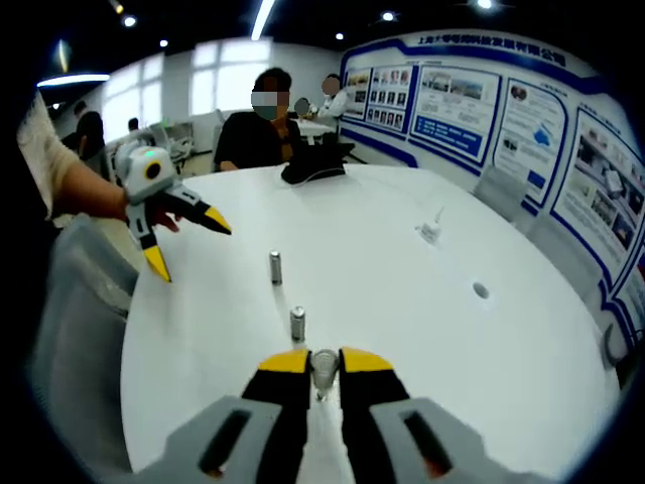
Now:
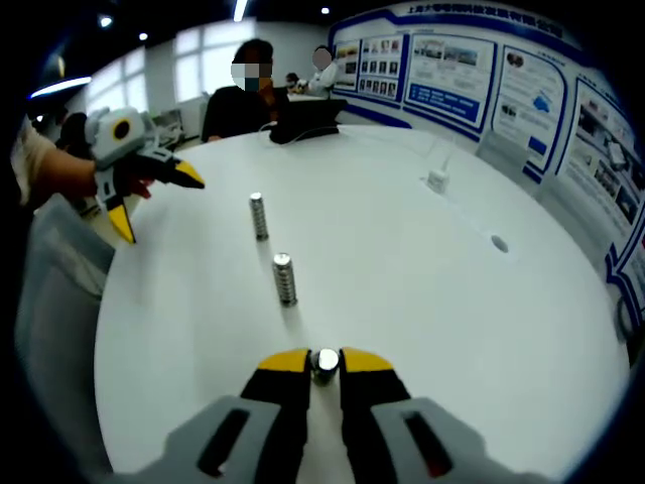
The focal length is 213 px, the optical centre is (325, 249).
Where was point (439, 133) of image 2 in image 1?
[442, 167]
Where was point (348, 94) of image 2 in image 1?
[356, 122]
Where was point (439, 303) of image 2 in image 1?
[417, 343]
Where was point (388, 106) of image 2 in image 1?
[394, 137]
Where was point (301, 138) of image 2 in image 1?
[311, 179]
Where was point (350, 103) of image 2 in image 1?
[357, 133]
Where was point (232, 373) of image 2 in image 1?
hidden
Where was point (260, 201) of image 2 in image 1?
[278, 256]
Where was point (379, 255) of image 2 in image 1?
[371, 303]
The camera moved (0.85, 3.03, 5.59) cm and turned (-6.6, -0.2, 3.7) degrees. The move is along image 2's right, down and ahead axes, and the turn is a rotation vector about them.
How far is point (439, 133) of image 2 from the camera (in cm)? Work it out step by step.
In image 1: (442, 167)
Lens distortion: too large to triangulate
Depth ~ 186.7 cm
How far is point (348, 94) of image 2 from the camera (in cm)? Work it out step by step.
In image 1: (356, 122)
Lens distortion: too large to triangulate
Depth ~ 303.1 cm
